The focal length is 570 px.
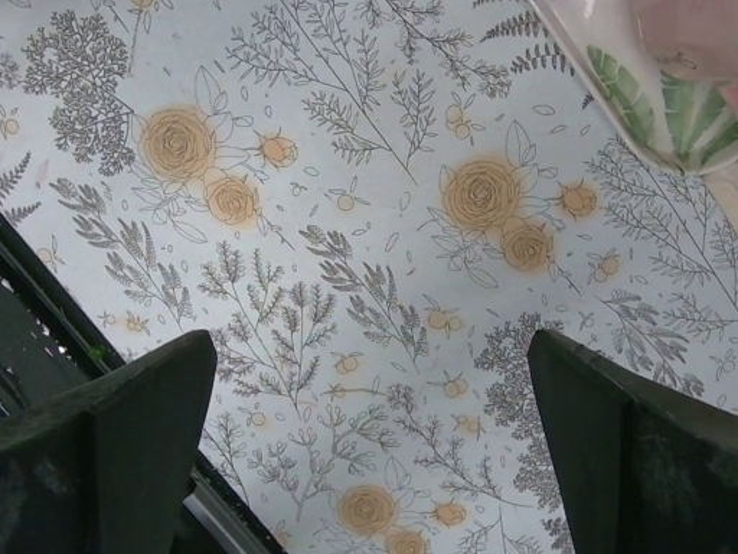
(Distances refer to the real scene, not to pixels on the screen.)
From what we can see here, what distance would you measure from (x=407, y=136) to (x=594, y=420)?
0.232 m

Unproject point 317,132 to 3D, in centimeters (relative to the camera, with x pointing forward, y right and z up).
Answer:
(31.1, -2.8, 8.0)

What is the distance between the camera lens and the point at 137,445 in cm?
10.3

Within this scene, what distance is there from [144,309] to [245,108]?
13.3 centimetres

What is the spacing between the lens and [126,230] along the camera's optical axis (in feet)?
1.067

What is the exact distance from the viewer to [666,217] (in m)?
0.325

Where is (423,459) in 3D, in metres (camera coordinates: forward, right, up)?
(0.369, 0.035, -0.119)

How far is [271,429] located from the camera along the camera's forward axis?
362mm

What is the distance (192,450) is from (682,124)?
11.93 inches

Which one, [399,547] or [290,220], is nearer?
[290,220]

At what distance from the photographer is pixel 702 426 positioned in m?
0.081

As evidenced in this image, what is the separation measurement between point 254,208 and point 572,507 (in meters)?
0.246

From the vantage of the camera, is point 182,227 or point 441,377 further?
point 441,377

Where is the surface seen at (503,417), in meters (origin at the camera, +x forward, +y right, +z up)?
(0.361, 0.086, -0.090)

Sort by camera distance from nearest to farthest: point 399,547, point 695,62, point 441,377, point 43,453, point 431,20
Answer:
point 43,453, point 695,62, point 431,20, point 441,377, point 399,547

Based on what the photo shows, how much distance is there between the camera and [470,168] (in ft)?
1.039

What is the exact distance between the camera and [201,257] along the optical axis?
1.083 ft

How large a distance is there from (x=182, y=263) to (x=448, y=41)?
0.639 feet

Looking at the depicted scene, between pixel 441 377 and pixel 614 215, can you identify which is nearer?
pixel 614 215

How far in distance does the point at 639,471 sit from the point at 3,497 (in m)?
0.089

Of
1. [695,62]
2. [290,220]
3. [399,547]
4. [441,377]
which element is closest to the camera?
[695,62]

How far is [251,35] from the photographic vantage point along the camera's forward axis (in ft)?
0.974

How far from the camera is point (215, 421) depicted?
14.17 inches
